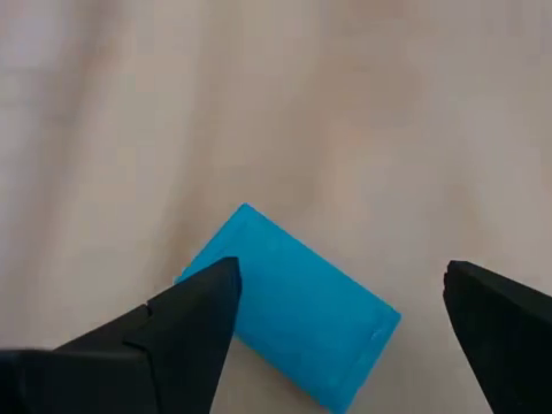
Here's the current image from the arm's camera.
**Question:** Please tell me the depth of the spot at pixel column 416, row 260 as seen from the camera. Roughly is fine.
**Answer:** Looks like 0.12 meters.

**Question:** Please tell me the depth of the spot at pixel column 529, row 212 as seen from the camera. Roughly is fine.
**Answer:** Looks like 0.13 meters.

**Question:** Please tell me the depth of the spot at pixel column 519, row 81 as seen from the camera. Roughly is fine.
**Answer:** Looks like 0.15 meters.

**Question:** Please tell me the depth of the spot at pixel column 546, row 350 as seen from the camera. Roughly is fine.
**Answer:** Looks like 0.06 meters.

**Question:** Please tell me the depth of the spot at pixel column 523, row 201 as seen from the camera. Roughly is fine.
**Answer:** Looks like 0.13 meters.

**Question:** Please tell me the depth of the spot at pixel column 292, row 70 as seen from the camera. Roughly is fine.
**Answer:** Looks like 0.14 meters.

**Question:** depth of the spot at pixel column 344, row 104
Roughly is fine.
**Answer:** 0.14 meters or so.

